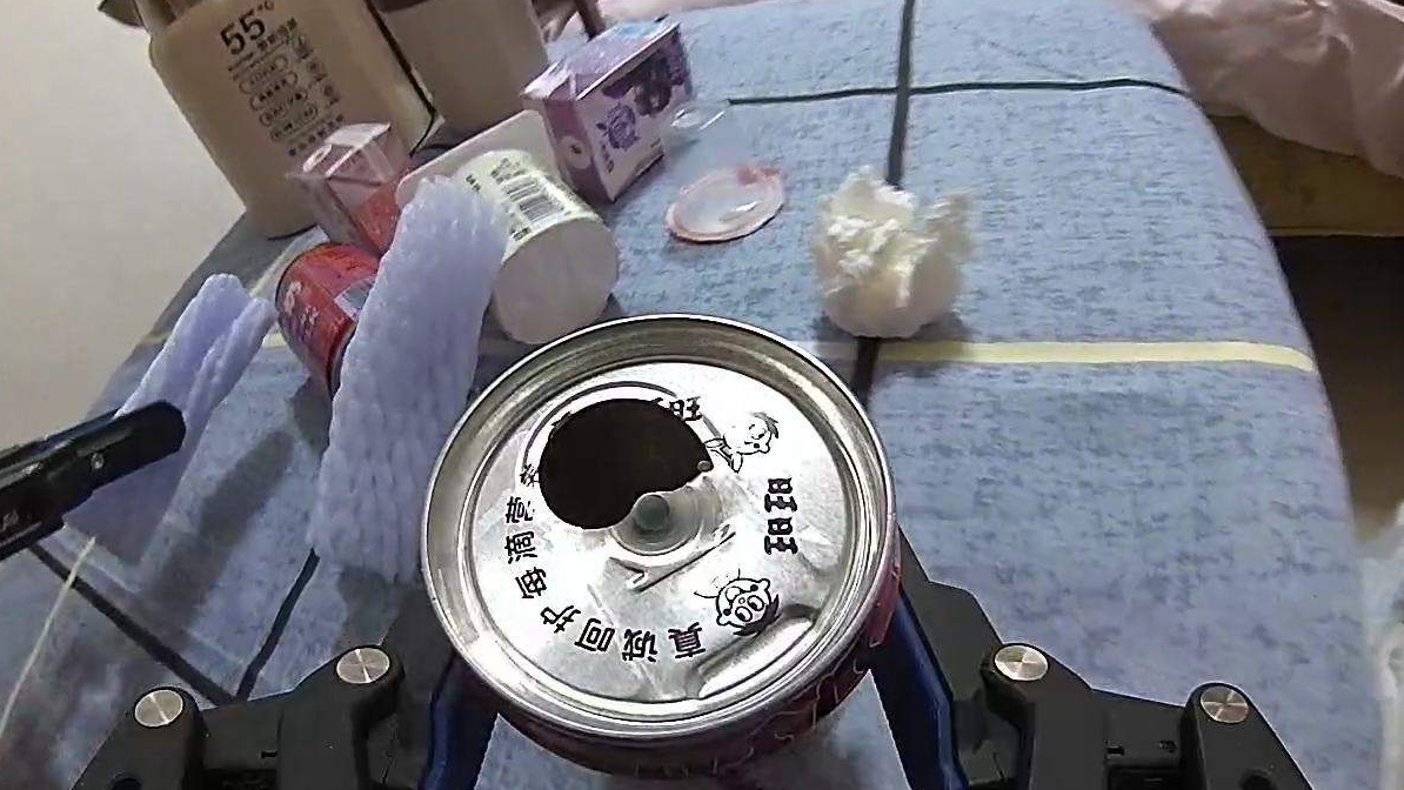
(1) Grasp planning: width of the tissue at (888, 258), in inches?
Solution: 1.7 inches
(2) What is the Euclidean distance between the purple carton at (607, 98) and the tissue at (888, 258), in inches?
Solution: 5.8 inches
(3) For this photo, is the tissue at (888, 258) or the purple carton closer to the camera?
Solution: the tissue
